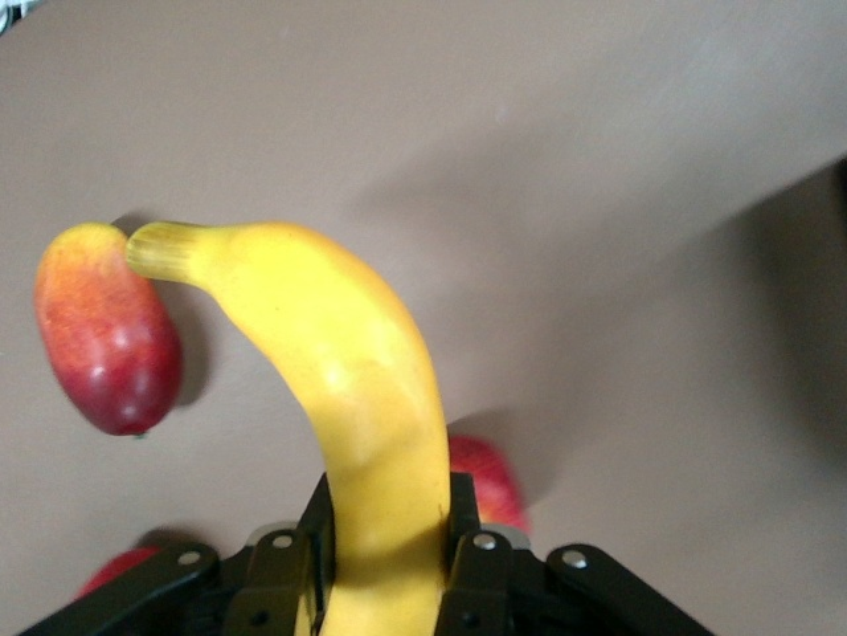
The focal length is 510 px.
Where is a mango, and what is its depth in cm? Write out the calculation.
Pixel: (107, 330)
Edges: (55, 238), (154, 424)
Size in pixels = sqrt((154 - 55)^2 + (424 - 238)^2) = 211 px
Real size: about 11.4 cm
Distance = focal length * real size / size in pixels = 510 * 11.4 / 211 = 27.6 cm
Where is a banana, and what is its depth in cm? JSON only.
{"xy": [338, 398], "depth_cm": 12.8}
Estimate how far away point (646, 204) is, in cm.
28.3
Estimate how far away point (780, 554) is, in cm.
31.2
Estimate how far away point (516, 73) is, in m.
0.277
